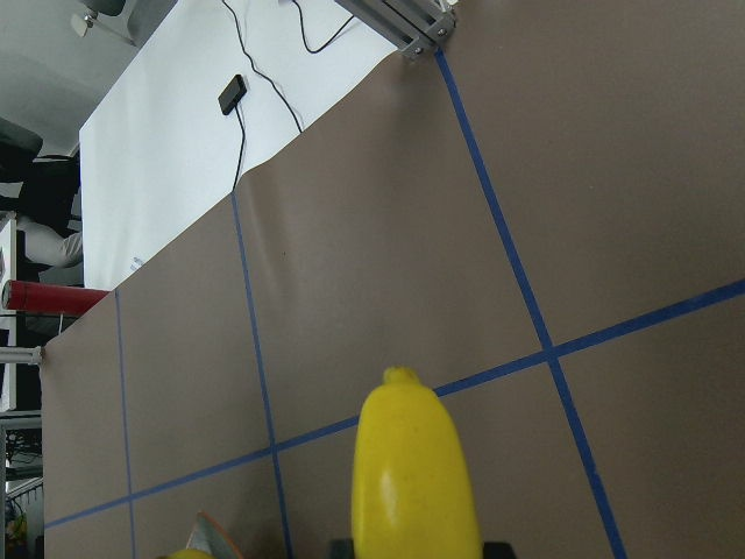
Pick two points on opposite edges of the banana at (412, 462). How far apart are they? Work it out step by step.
Actual size ≈ 3.3 cm
Opposite edges: (354, 462), (465, 462)
Size in pixels = 465 - 354 = 111 px
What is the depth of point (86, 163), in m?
1.557
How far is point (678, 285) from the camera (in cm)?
42.5
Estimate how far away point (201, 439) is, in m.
0.822
